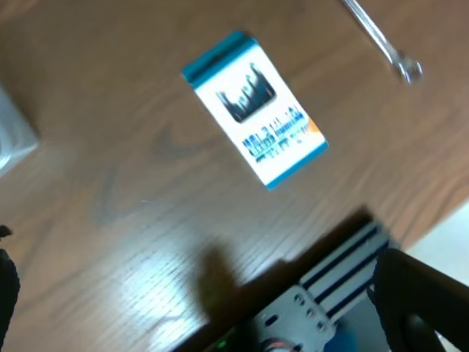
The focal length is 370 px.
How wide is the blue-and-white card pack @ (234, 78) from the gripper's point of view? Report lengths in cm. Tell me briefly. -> The blue-and-white card pack @ (234, 78) has a width of 7.4 cm.
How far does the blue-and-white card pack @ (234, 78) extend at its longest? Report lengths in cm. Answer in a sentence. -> Measured end to end, the blue-and-white card pack @ (234, 78) is approximately 14.6 cm.
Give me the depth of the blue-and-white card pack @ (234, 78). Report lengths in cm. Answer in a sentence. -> From the lens, the blue-and-white card pack @ (234, 78) is about 36.2 cm away.
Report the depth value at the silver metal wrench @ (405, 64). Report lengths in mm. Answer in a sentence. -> Measured from the camera, the silver metal wrench @ (405, 64) is 383 mm away.
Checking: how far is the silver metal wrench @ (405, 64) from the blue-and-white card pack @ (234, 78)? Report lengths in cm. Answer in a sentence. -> The actual distance between the silver metal wrench @ (405, 64) and the blue-and-white card pack @ (234, 78) is close to 18.2 cm.
